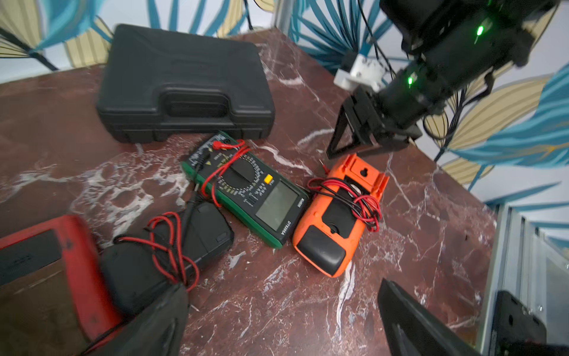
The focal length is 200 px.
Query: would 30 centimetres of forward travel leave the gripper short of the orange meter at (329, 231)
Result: No.
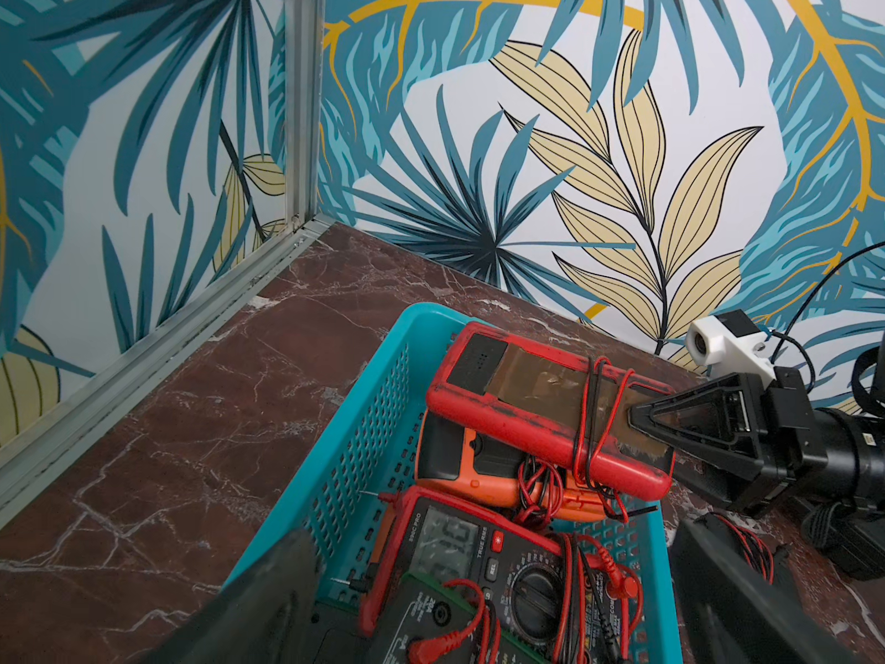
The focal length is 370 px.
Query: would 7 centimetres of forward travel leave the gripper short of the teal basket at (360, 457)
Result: Yes.
